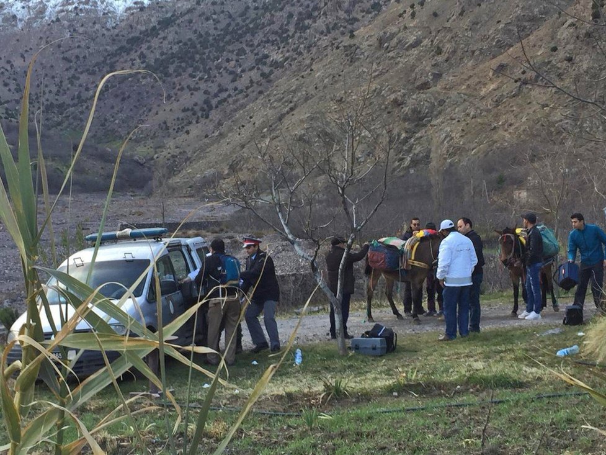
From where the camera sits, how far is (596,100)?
7718mm

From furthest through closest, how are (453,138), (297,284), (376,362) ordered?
(453,138), (297,284), (376,362)

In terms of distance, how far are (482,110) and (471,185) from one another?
11.3 meters

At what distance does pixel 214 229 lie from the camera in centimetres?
4669

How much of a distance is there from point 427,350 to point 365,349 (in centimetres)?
85

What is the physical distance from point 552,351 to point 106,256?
19.7 ft

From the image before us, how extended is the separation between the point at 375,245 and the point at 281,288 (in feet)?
31.3

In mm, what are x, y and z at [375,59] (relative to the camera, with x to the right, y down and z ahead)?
(6418, -14811, 66560)

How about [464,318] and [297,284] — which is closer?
[464,318]

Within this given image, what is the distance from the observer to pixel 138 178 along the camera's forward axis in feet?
242

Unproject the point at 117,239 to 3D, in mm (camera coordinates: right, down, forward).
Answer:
(-2822, 179, 11454)

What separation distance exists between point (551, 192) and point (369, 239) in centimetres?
975

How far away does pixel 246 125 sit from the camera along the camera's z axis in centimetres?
7494

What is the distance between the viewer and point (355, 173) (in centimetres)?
1368

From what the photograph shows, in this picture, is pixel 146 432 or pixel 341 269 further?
pixel 341 269

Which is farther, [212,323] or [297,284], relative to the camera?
[297,284]

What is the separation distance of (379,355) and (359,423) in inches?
168

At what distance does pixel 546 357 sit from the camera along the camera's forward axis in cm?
858

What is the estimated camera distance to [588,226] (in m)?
11.4

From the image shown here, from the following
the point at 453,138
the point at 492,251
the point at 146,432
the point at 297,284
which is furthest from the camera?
the point at 453,138

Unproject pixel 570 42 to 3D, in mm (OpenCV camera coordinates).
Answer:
(18413, -12702, 51711)

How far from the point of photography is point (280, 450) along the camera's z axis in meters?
5.36

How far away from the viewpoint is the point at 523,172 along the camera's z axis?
150ft
